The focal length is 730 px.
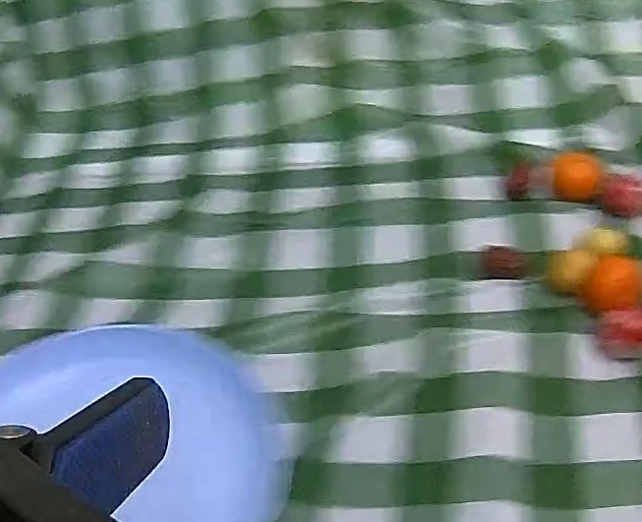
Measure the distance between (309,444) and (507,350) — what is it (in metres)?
0.119

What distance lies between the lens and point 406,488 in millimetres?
331

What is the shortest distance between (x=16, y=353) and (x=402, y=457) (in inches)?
9.90

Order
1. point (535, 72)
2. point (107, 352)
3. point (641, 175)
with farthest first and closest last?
1. point (535, 72)
2. point (641, 175)
3. point (107, 352)

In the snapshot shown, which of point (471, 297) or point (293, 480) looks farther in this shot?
point (471, 297)

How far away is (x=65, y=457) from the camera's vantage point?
3.82 inches

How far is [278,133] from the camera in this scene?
1.964 ft

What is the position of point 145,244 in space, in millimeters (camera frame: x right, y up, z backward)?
(-123, 11, -507)

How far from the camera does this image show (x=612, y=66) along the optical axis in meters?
0.574

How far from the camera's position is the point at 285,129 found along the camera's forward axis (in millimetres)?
598

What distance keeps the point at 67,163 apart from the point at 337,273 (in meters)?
0.290

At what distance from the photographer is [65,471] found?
97 millimetres

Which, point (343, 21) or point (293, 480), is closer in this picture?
point (293, 480)

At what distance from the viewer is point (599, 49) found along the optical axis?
0.583m

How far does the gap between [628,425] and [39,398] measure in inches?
12.50

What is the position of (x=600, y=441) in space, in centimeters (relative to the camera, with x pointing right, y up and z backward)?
(13.4, -9.0, -33.4)

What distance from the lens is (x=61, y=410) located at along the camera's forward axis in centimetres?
39.0

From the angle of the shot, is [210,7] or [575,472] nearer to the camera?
[575,472]

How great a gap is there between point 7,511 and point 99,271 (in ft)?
1.402

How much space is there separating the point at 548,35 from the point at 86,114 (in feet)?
1.392

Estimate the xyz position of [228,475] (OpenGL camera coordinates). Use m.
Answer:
(-0.046, -0.104, -0.346)

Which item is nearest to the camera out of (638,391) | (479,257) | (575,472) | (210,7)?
(575,472)

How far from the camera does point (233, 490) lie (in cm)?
33.7
